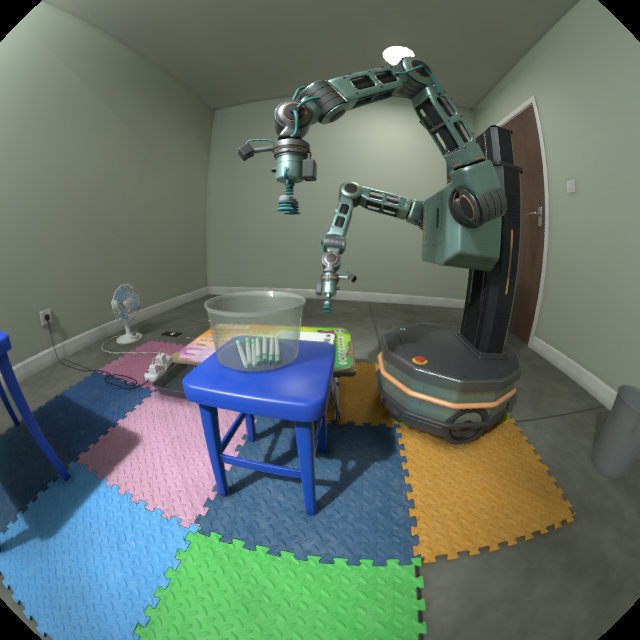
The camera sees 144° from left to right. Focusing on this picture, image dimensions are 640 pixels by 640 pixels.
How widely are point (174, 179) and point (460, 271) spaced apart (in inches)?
128.07

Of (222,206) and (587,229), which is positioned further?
(222,206)

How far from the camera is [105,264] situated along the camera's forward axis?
1421mm

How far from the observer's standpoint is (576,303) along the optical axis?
100.6 centimetres

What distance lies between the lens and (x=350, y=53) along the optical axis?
1.384m

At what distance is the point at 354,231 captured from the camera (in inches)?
103.19

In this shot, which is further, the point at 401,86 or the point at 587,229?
the point at 587,229

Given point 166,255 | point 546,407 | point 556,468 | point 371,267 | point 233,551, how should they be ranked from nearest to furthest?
point 233,551 < point 556,468 < point 546,407 < point 166,255 < point 371,267

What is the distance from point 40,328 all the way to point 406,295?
3271 mm

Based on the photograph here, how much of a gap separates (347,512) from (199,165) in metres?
3.324

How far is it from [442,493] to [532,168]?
7.476 feet

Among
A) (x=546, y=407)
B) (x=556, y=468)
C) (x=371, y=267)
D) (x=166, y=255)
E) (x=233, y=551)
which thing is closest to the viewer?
(x=233, y=551)

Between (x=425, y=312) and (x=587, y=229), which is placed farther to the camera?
(x=425, y=312)

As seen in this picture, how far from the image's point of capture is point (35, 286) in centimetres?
82.9

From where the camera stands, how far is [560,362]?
1.119 metres

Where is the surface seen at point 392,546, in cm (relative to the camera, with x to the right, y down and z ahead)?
(15.8, 49.4, 38.6)

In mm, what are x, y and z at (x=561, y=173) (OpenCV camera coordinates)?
(1636, -992, 959)

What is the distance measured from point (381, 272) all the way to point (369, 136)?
1573 millimetres

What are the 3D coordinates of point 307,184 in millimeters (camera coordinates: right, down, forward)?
(-137, -1488, 2534)

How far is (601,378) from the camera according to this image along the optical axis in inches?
29.31

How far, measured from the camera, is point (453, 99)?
6.036 feet

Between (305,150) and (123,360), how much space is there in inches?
56.77

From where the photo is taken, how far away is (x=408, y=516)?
0.462m
